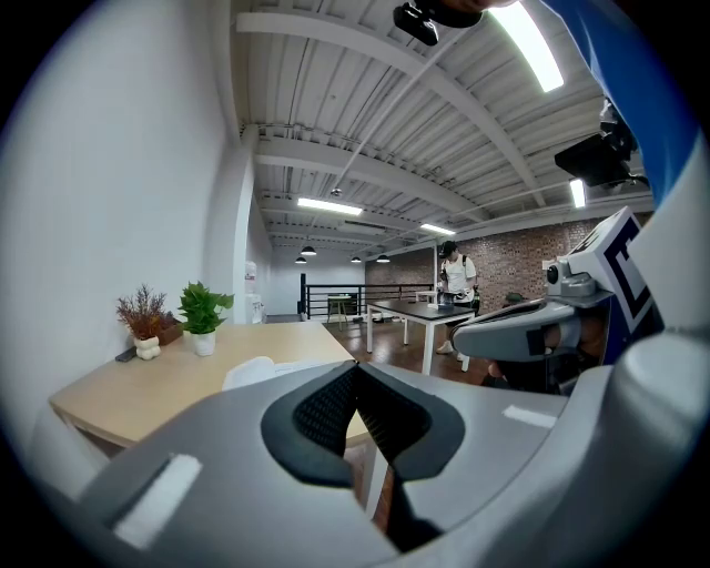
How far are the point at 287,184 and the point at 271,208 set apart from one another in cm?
79.0

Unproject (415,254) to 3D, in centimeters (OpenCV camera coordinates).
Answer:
(213.6, -87.6, 550.9)

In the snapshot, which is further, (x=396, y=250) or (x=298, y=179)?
(x=396, y=250)

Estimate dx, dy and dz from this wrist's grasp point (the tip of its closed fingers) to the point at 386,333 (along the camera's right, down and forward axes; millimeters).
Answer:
(668, 1038, 3162)

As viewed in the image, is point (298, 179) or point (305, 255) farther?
point (305, 255)

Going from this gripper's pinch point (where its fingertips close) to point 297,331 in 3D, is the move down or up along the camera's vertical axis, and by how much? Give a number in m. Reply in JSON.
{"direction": "down", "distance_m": 0.259}

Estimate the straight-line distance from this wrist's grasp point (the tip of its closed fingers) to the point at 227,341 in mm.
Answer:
905

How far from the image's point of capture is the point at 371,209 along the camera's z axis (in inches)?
163.27

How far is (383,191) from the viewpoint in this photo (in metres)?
3.272

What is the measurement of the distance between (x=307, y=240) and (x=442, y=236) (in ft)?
14.882

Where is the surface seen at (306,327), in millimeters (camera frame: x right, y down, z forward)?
(-307, 316, 1052)

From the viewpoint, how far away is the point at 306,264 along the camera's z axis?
551.5 cm

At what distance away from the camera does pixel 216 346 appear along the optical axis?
24.15 inches

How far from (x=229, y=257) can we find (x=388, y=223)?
4.104 meters

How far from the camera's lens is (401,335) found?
3.114 m

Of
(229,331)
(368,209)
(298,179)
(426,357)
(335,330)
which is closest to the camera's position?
(229,331)

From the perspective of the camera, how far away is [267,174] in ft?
8.416

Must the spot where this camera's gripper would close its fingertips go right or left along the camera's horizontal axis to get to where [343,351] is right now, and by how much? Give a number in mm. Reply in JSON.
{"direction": "left", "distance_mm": 52}

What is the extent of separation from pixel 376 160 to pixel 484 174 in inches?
78.33

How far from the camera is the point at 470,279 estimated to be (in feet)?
6.042

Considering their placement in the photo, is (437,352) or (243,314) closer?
(243,314)

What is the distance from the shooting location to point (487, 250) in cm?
385.8

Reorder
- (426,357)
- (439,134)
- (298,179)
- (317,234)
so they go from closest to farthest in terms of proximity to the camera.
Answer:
1. (426,357)
2. (439,134)
3. (298,179)
4. (317,234)

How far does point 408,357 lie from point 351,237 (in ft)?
13.745

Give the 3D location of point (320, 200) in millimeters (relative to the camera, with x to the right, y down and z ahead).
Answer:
(-563, -1351, 2637)

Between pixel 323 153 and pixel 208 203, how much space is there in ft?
5.220

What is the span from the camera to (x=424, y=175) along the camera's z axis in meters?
2.605
